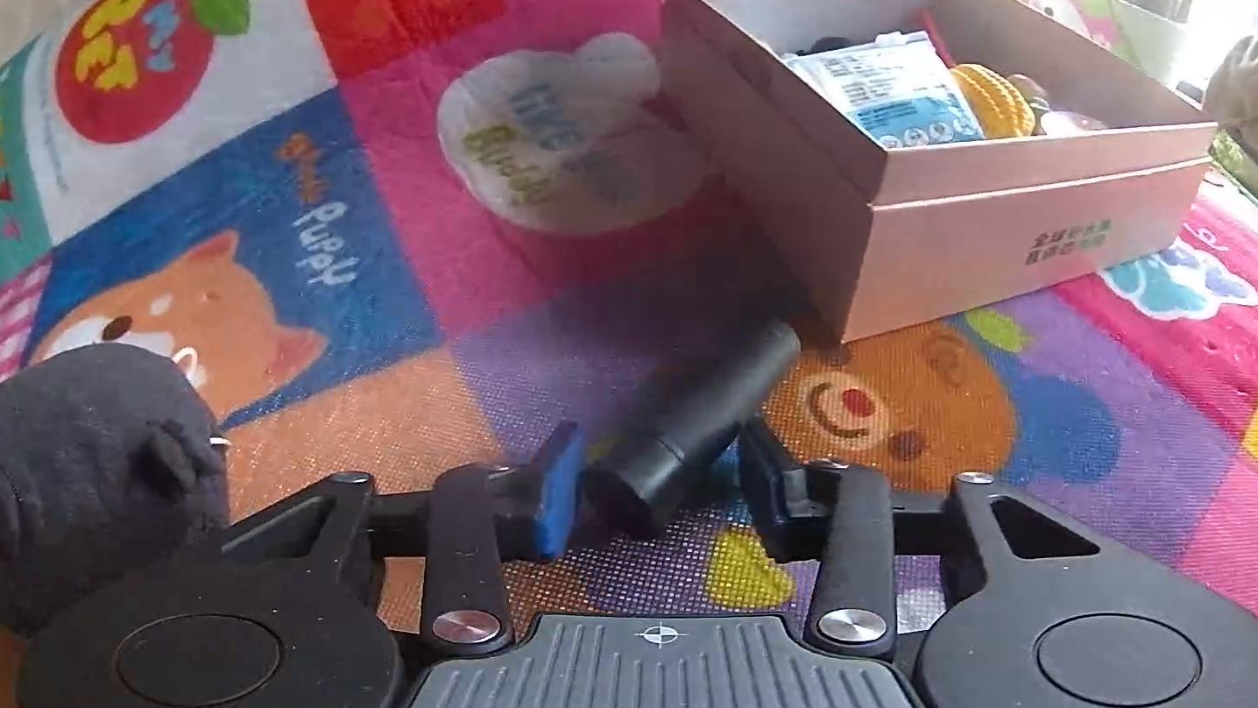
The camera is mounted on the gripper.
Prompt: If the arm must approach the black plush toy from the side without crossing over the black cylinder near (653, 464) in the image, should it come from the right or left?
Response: Left.

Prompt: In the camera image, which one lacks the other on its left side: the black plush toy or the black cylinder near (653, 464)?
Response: The black plush toy.

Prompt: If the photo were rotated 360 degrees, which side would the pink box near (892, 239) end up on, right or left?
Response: Right.

